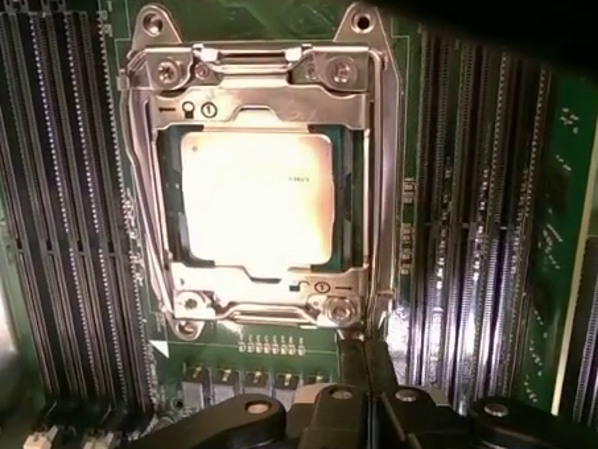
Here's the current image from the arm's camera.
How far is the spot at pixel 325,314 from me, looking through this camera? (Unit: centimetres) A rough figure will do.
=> I'd estimate 16 centimetres.
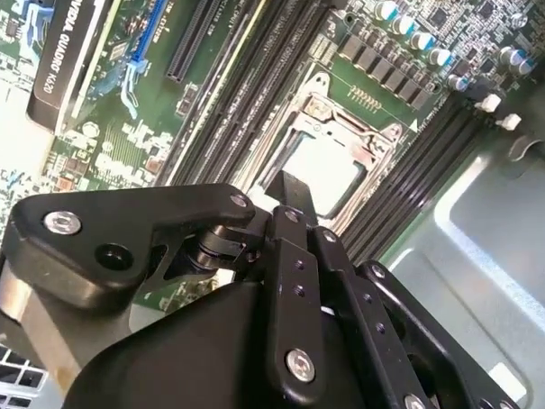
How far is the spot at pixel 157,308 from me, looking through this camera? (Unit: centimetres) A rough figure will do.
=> I'd estimate 25 centimetres.
